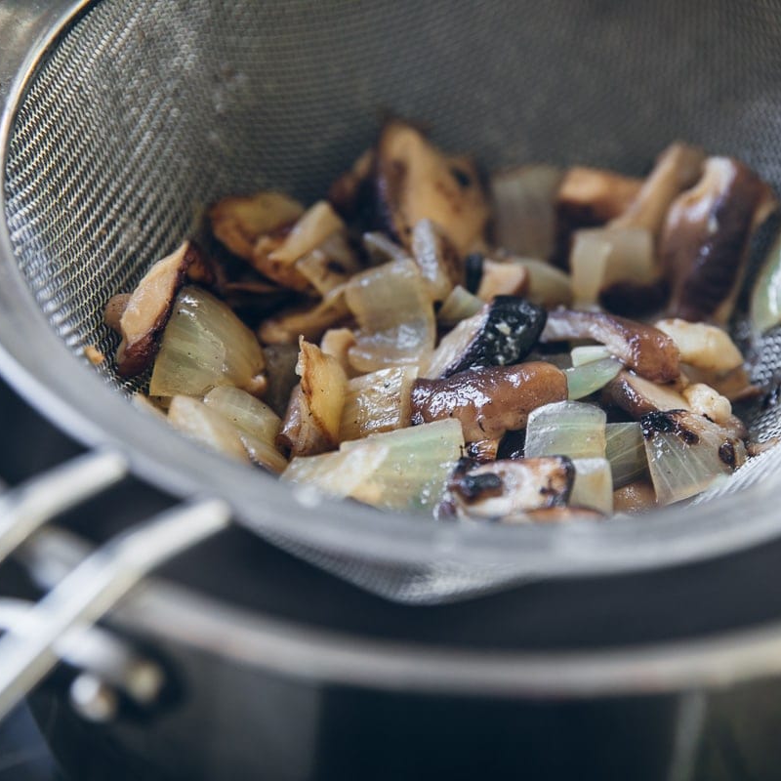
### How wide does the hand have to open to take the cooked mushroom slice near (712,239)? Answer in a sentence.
The true width of the cooked mushroom slice near (712,239) is 1.5 cm.

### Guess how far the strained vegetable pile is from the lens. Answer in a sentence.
The range from the camera to the strained vegetable pile is 21.8 cm.

